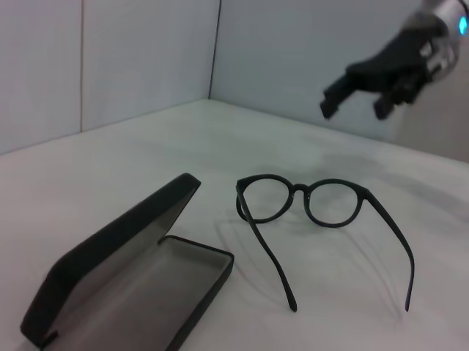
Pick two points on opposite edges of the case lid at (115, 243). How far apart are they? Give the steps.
Actual span ≈ 16.0 cm
Edge pixels: (21, 331), (189, 175)
Apparent span = √((189 - 21)² + (331 - 175)²) = 229 px
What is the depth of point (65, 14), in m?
0.560
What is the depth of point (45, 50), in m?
0.548
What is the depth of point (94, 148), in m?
0.607
